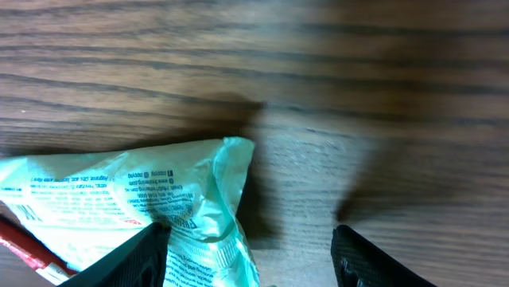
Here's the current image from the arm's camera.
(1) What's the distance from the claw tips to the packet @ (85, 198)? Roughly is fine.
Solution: 7 cm in a straight line.
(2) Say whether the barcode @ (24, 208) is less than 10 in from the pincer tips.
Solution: Yes.
